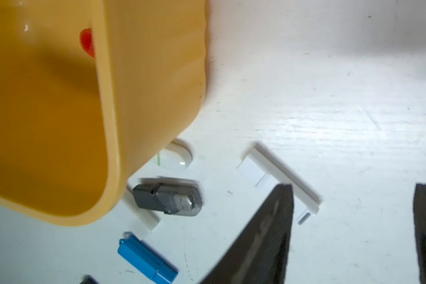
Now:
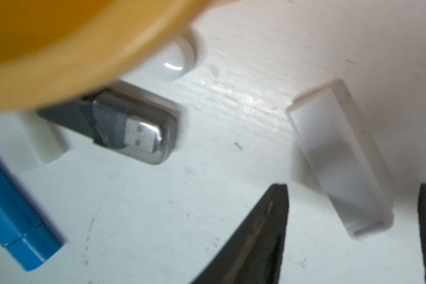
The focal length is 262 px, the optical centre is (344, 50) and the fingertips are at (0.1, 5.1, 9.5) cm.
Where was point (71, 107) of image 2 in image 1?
[148, 199]
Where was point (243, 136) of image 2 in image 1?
[229, 186]
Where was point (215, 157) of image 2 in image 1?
[222, 202]
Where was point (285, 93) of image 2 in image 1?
[237, 157]
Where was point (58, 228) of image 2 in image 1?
[172, 263]
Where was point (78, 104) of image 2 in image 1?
[150, 196]
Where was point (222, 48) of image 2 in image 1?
[200, 145]
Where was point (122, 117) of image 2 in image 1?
[171, 197]
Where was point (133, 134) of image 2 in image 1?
[179, 203]
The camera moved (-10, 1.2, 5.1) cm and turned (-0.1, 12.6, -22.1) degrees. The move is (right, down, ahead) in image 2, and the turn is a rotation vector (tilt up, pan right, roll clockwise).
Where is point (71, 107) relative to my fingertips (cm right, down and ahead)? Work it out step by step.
In image 1: (148, 199)
Lens distortion: small, but non-square pixels can throw off triangulation
Depth ≈ 9.8 cm
Right of the camera = (x - centre x) · depth / focal length = (71 - 344) · 9.8 / 262 = -10.2 cm
Down from the camera = (y - centre y) · depth / focal length = (107 - 50) · 9.8 / 262 = 2.1 cm
From the fingertips = (right, down, depth) - fingertips = (-10.2, 2.1, 9.8) - (0.1, 5.1, 9.5) = (-10.3, -3.0, 0.3) cm
Would closing now pinch that exact spot? no
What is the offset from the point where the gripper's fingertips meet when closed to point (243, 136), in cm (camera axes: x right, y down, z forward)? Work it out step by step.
In image 1: (229, 186)
Lens distortion: small
With the camera's turn undone = (229, 186) rotated by (0.1, -12.6, 22.1) degrees = (100, 133)
Shift in x = 100 - 243 = -143 px
Pixels from centre = 100 - 344 = -244 px
Depth = (focal length · move right - pixels from centre · move ahead) / shift = (262 · (-10) - (-244) · 5.1) / (-143) = (-2620 - (-1244.4)) / (-143) = -1375.6 / (-143) = 9.6 cm
Right of the camera ≈ -3.7 cm
Down from the camera ≈ 2.9 cm
From the fingertips = (right, down, depth) - fingertips = (-3.7, 2.9, 9.6) - (0.1, 5.1, 9.5) = (-3.8, -2.2, 0.1) cm
Would closing now pinch that exact spot? no
